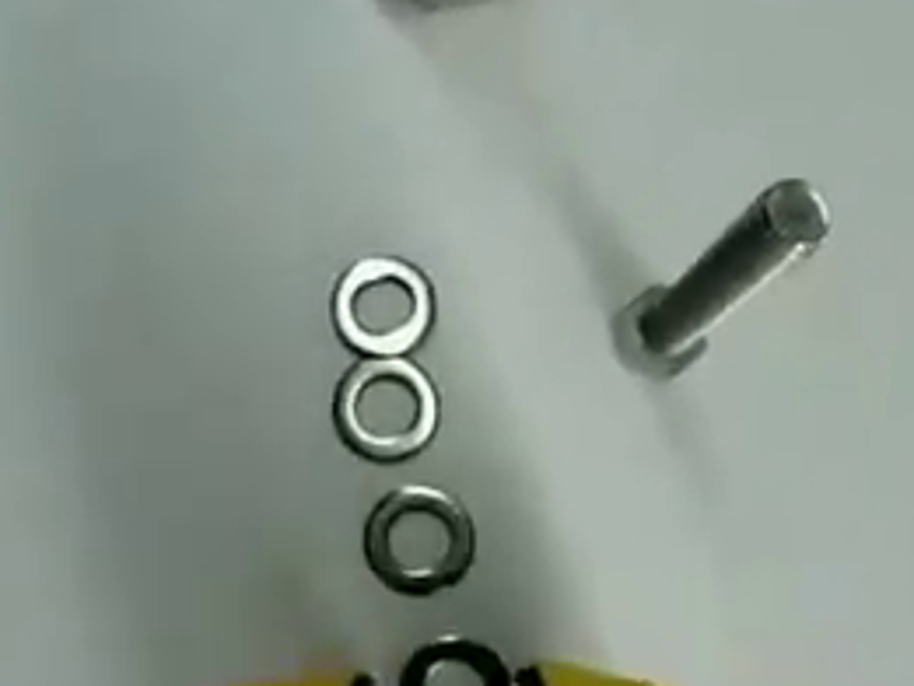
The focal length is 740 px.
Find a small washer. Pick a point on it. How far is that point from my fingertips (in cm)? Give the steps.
Where the fingertips would meet: pixel (470, 651), depth: about 12.8 cm
Small washer: pixel (379, 344), depth: about 13.7 cm
Forward = object depth - fingertip depth = 13.7 - 12.8 = 0.9 cm
Right of the fingertips: about -1.7 cm
Down from the fingertips: about -5.6 cm
Straight-line distance = sqrt(forward^2 + right^2 + down^2) = sqrt(0.9^2 + (-1.7)^2 + (-5.6)^2) = 5.9 cm
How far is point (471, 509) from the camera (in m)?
0.131
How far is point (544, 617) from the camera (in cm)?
12.7
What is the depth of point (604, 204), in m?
0.143
